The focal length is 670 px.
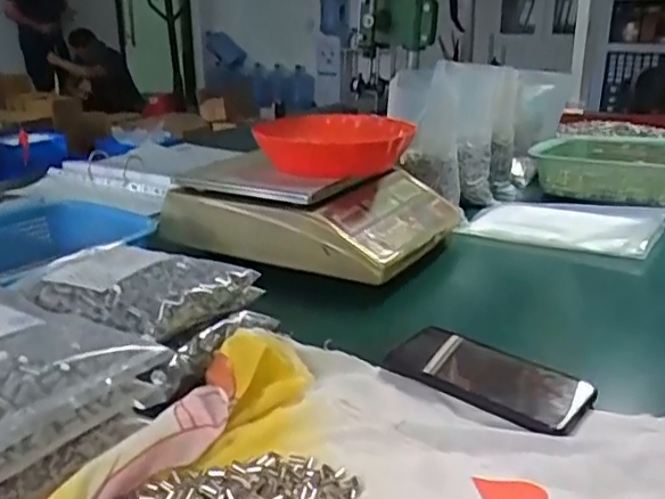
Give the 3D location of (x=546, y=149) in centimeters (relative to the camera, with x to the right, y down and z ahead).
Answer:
(36.0, -16.8, 112.7)

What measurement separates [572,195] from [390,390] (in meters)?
0.63

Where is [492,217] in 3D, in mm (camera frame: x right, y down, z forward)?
(235, -48, 982)

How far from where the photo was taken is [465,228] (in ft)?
3.16

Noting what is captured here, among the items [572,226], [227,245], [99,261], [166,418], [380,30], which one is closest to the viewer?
[166,418]

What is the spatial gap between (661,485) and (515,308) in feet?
1.69

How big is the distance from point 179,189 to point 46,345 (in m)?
0.44

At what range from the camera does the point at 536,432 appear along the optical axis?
48.4 centimetres

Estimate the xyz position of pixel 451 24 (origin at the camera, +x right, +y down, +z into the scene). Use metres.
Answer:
(0.292, -0.553, 1.643)

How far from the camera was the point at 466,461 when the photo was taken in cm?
46.1

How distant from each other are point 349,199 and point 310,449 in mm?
386

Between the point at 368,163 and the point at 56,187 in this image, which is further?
the point at 56,187

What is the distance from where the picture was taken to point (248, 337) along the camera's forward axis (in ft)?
1.71

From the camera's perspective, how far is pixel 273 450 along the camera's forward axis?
18.81 inches

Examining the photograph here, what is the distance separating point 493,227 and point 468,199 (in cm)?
11.4

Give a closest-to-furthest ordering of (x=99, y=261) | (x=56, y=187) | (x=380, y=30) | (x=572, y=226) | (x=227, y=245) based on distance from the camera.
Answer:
(x=99, y=261) < (x=227, y=245) < (x=572, y=226) < (x=56, y=187) < (x=380, y=30)

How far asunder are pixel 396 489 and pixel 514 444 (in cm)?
9.7

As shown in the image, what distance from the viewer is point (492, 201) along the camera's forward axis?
41.82 inches

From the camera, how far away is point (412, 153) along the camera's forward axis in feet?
3.12

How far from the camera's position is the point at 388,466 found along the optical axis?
46.2cm

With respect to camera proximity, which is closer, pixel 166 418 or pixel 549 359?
pixel 166 418

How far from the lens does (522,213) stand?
3.206 feet

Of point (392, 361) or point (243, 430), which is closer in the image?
point (243, 430)
